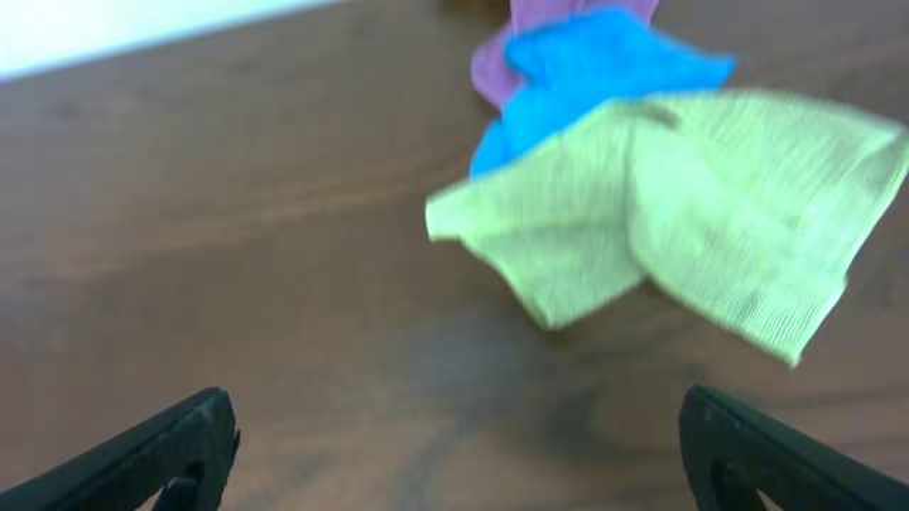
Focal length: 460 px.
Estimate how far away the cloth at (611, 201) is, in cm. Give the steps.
Real size ≈ 24.7 cm
Endpoints: (475, 181), (862, 240)
Size in pixels = √((862 - 475)² + (240 - 181)²) = 391 px
Depth = focal length × real size / size in pixels = 460 × 24.7 / 391 = 29.1 cm
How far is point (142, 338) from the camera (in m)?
0.319
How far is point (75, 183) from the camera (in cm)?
42.1
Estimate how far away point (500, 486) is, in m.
0.242
